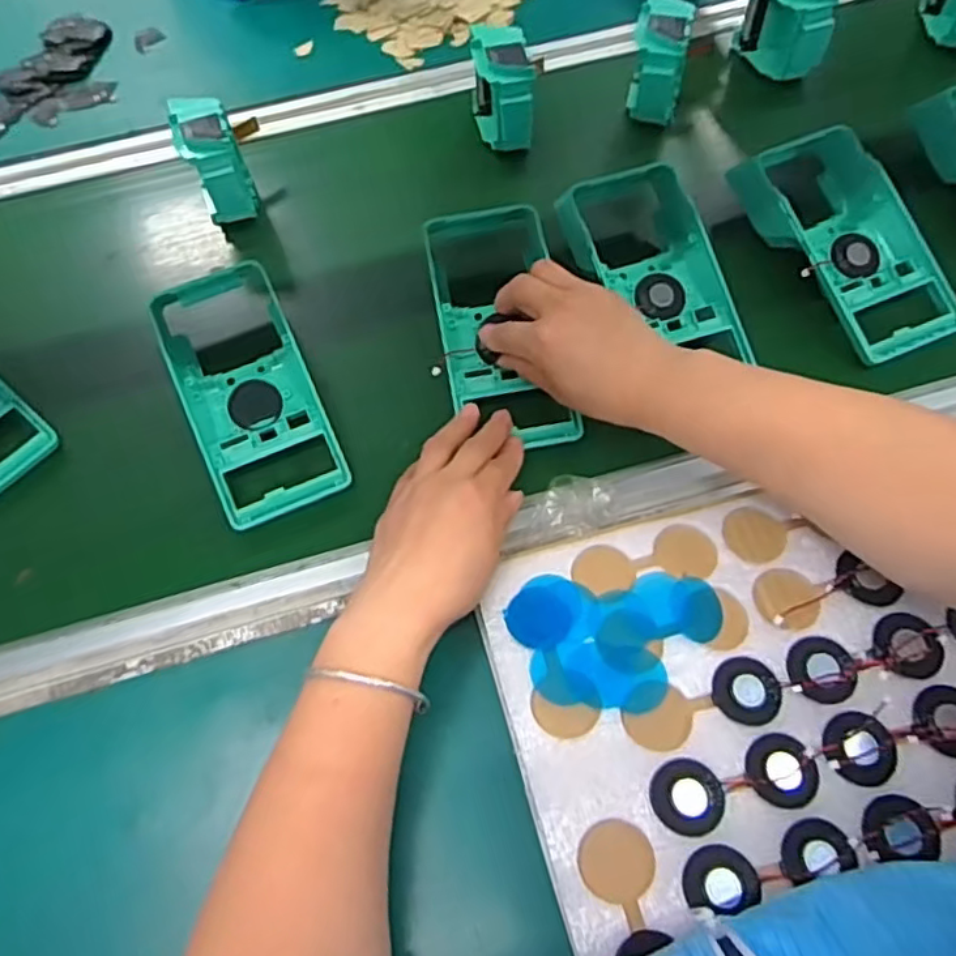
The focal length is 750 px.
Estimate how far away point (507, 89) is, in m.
0.578
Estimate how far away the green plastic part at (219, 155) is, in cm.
58.0
